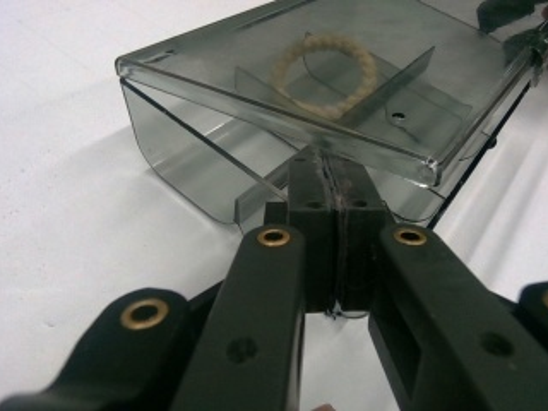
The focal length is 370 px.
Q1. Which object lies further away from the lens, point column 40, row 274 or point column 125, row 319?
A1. point column 40, row 274

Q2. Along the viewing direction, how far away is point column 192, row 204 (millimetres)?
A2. 167

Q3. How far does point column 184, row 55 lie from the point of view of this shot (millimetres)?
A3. 159

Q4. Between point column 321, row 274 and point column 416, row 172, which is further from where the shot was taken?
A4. point column 416, row 172

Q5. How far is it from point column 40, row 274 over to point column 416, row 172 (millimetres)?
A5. 136

